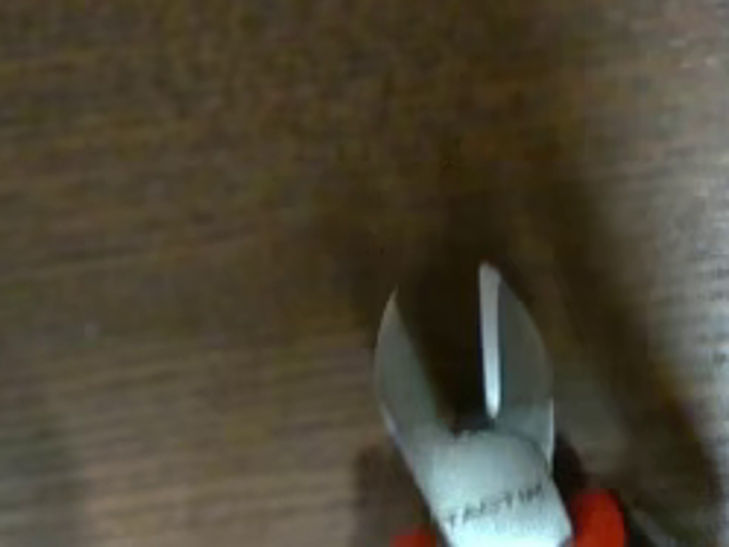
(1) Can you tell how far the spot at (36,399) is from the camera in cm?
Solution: I'd estimate 10.3 cm.
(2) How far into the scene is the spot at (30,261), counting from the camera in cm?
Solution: 9.9 cm from the camera.
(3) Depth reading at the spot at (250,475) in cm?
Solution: 10.4 cm from the camera.
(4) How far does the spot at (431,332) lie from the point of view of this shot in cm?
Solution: It's about 9.7 cm away.
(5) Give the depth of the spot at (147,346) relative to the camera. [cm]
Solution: About 10.0 cm from the camera.
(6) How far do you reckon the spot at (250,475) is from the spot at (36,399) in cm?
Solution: Approximately 2.4 cm.
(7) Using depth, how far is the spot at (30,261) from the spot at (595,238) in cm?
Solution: They're about 5.7 cm apart.
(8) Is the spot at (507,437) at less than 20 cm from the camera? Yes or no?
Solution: Yes.
